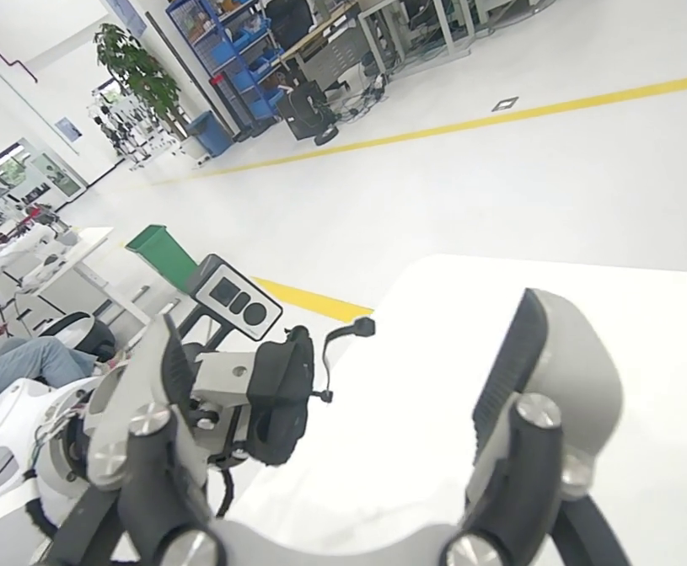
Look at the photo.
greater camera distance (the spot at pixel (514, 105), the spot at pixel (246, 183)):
the spot at pixel (246, 183)
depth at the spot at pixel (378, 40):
375 cm
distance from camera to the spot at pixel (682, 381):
31 cm
